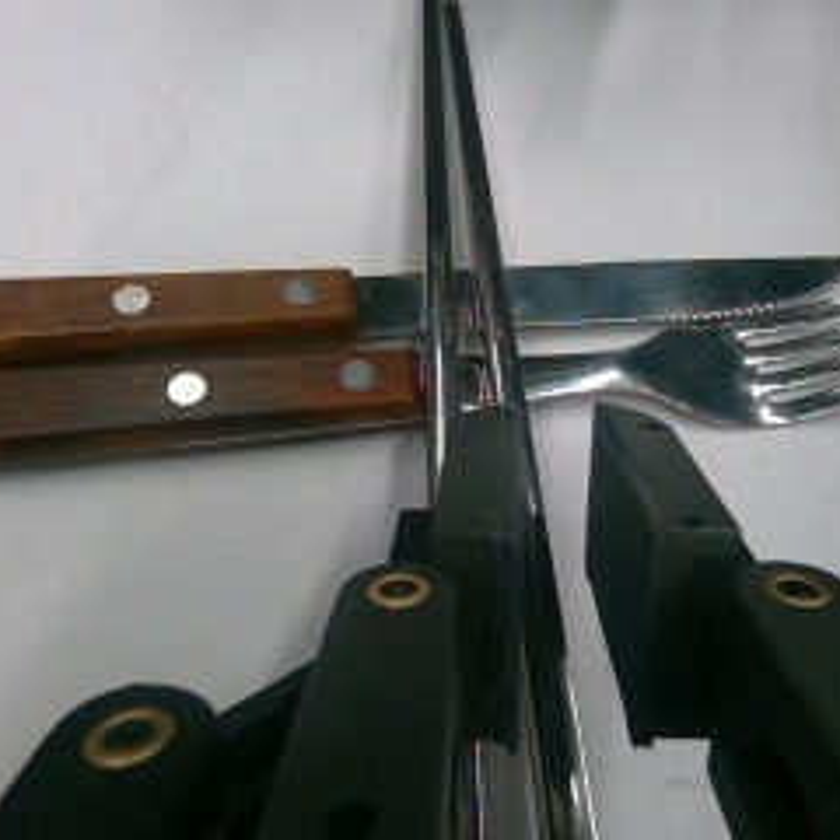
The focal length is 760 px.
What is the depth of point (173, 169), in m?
0.154
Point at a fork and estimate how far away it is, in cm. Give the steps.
Location: (768, 369)
Edges: (759, 317), (783, 423)
Size in the image = sqrt((783 - 759)**2 + (423 - 317)**2) = 109 px
Physical size ~ 2.1 cm
Distance from the camera = focal length * physical size / size in the image = 760 * 2.1 / 109 = 14.6 cm
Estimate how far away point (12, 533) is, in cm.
11.5
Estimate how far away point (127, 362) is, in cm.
12.2
